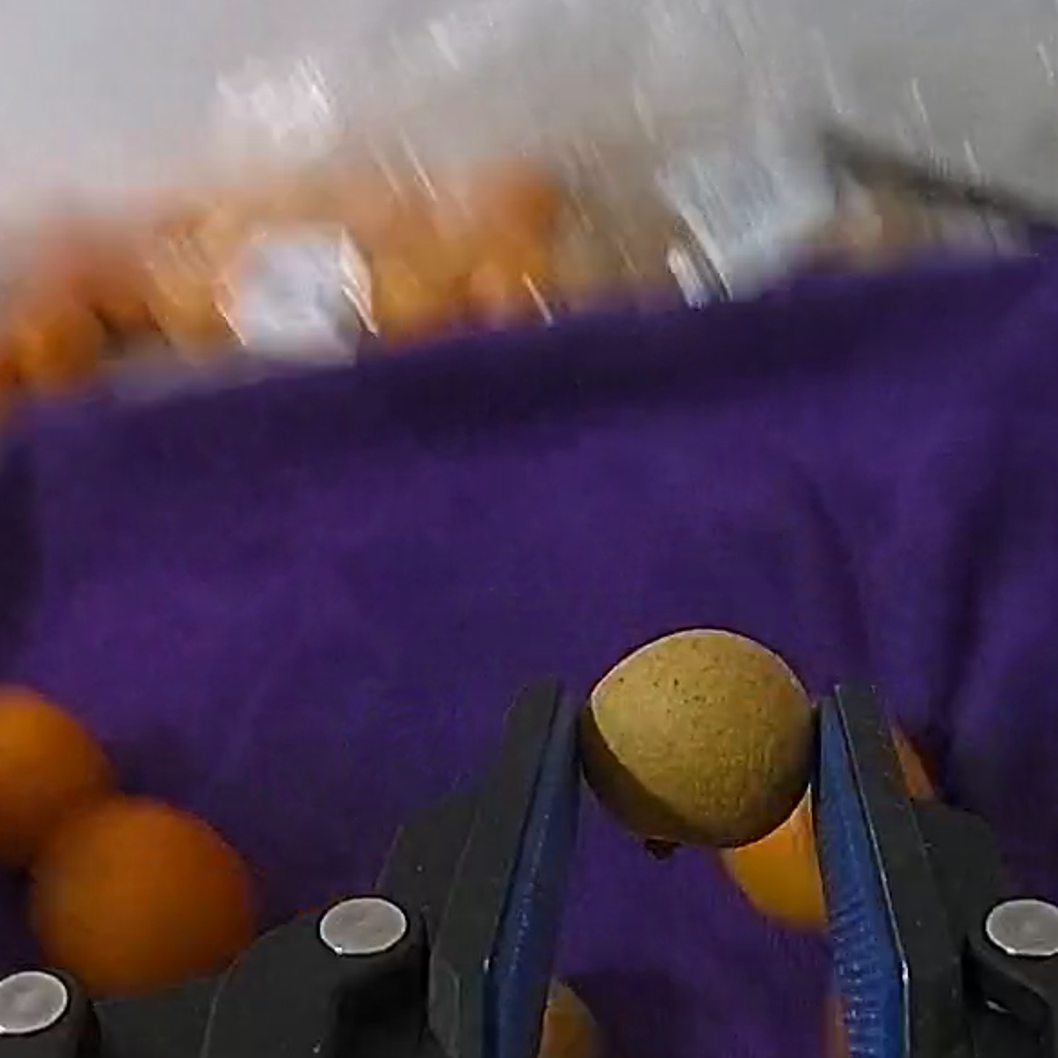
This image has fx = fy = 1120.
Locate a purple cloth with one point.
(679,471)
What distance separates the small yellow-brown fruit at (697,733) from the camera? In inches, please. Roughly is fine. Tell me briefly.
The small yellow-brown fruit at (697,733) sits 4 inches from the camera.
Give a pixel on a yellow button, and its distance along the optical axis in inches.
I don't see a yellow button.
